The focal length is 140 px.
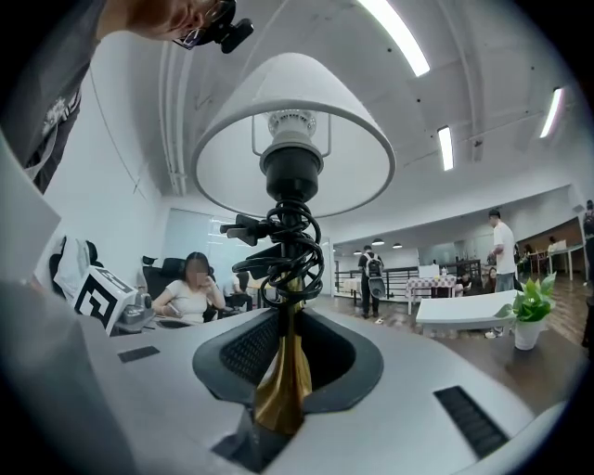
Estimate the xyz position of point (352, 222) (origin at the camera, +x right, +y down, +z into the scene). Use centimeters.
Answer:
(198.5, -51.7, 478.7)

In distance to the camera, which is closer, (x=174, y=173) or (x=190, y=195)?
(x=174, y=173)

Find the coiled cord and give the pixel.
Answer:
[290, 247]

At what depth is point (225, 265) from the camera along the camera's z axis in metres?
3.008

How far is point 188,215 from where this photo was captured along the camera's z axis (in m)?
2.748

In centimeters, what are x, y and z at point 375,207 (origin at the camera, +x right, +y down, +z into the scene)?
(254.5, -94.7, 413.0)

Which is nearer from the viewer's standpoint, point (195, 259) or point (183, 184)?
point (195, 259)

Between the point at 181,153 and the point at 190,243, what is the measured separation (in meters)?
1.888

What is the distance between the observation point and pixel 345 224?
4986 millimetres

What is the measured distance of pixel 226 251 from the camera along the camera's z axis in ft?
10.143

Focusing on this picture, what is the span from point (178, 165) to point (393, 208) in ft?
17.235

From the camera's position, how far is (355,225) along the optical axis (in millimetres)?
4672

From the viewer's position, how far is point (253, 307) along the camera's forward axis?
9.363 feet

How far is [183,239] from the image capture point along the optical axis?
8.546ft

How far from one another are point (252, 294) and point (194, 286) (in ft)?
7.189

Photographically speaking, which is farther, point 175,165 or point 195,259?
point 175,165

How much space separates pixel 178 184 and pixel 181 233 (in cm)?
106.4

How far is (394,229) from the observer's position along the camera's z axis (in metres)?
3.639
